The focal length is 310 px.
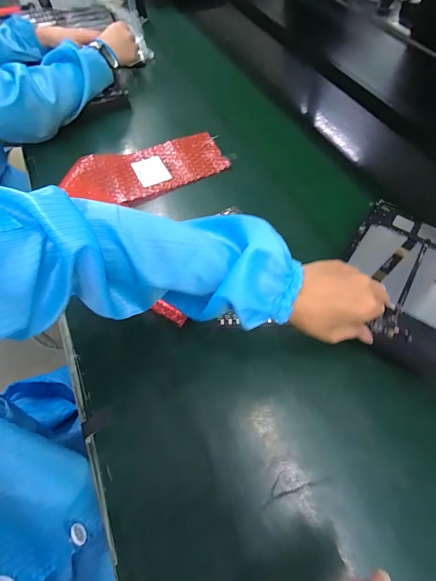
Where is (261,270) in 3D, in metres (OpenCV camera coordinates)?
(0.039, -0.017, 0.259)

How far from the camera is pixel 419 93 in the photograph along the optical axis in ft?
2.444

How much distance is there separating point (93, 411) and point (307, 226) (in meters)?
0.372

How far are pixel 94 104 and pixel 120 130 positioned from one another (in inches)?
2.34

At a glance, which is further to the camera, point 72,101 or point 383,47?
point 383,47

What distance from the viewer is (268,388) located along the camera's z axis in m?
0.364

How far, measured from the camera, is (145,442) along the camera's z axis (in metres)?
0.351

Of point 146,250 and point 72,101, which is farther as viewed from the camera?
point 72,101

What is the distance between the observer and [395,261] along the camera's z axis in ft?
1.242

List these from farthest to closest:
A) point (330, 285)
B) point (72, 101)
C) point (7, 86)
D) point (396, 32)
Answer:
point (396, 32) → point (72, 101) → point (7, 86) → point (330, 285)

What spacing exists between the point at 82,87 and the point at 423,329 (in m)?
0.685

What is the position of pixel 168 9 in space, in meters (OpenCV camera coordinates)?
(-0.145, -0.875, 0.961)

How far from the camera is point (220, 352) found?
0.392m

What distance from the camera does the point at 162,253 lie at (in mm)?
282

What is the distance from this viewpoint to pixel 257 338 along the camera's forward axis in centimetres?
39.2

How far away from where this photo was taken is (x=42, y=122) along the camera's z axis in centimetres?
57.6

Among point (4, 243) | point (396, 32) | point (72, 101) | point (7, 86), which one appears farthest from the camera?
point (396, 32)

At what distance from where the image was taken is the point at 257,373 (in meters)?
0.375

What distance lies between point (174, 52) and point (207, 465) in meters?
0.912

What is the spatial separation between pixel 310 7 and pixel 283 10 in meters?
0.099

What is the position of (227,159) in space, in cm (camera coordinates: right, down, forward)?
(2.2, -23.0, 54.1)

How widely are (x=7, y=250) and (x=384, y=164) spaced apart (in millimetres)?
786

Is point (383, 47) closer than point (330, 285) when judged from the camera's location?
No
